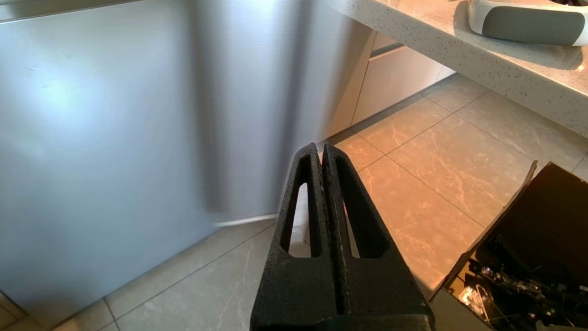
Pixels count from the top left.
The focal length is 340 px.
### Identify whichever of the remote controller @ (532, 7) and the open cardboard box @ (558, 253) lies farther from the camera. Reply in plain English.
Farther: the open cardboard box

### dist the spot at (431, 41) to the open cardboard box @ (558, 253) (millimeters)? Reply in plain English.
That's roughly 906 millimetres.

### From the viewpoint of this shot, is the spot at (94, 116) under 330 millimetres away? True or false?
false

